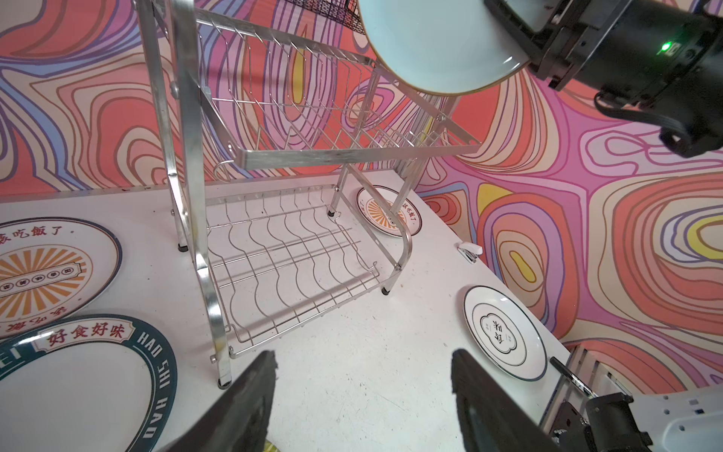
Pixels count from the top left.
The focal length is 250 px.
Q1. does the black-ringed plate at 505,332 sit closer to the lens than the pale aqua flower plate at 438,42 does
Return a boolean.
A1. false

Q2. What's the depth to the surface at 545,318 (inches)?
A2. 27.4

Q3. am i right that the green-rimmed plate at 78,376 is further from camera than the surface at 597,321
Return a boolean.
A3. false

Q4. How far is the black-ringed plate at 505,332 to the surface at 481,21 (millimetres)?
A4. 565

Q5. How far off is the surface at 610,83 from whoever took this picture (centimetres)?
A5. 20.3

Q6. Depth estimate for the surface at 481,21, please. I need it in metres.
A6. 0.247

